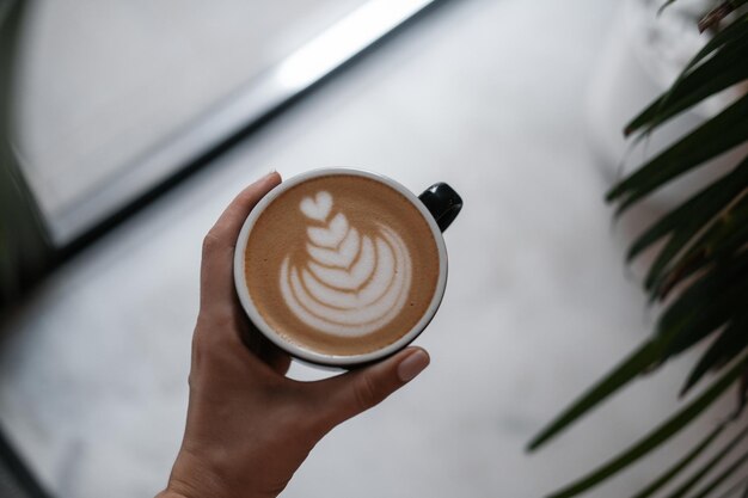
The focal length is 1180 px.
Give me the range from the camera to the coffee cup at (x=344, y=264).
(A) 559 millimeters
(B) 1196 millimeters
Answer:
A
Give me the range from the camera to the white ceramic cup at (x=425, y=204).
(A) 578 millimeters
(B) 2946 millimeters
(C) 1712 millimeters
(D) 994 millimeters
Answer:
A
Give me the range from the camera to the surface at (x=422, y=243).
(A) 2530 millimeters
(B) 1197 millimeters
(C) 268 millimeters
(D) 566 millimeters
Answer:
D
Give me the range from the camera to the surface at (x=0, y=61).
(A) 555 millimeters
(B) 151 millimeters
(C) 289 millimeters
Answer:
C
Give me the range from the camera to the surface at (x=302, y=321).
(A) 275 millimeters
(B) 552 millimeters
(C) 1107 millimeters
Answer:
B
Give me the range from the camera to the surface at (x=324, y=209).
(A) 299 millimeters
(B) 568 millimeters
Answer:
B
